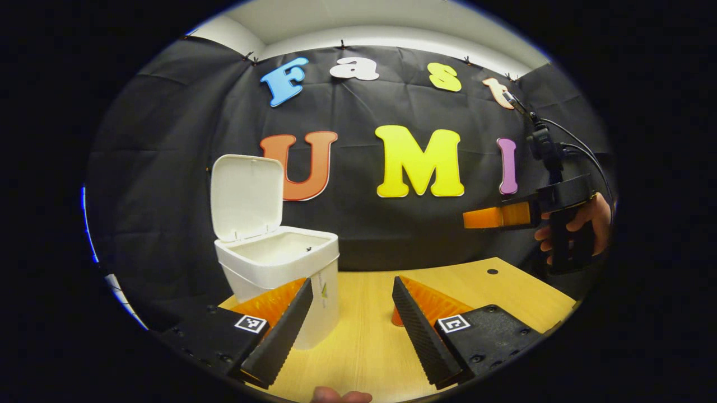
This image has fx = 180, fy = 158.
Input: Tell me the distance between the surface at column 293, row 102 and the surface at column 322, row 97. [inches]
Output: 4.9
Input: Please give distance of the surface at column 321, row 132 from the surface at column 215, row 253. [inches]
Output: 28.4
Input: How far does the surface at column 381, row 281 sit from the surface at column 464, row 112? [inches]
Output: 33.6
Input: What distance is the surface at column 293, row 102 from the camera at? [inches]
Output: 23.5
